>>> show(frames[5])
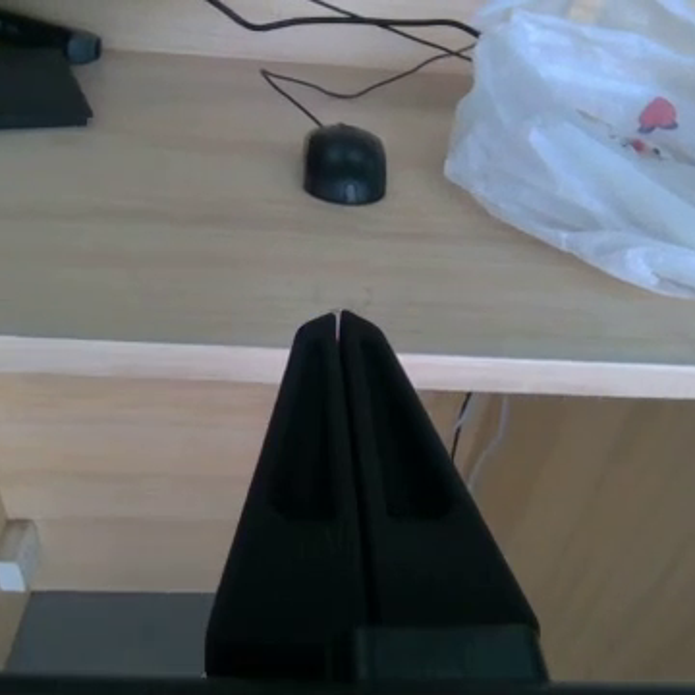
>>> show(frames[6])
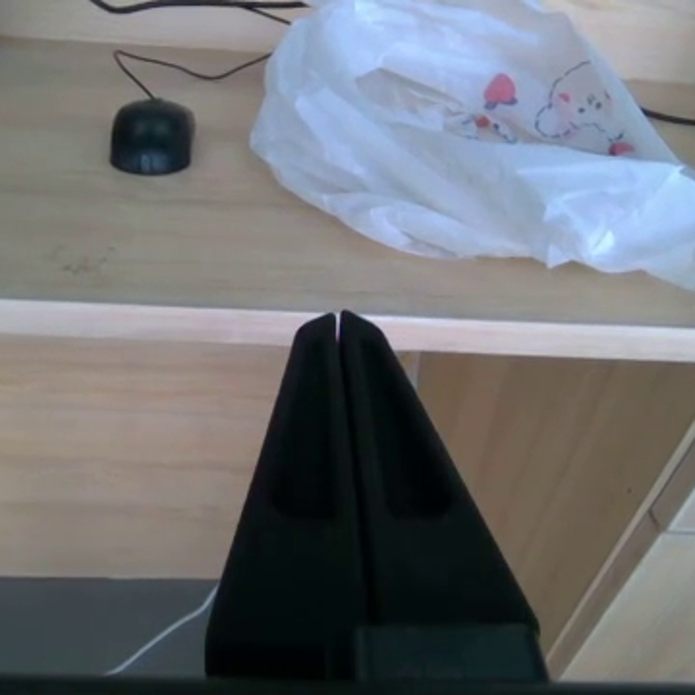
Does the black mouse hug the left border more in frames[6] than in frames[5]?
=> Yes.
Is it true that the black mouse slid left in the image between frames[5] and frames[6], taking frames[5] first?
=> Yes.
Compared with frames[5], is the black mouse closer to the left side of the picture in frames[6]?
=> Yes.
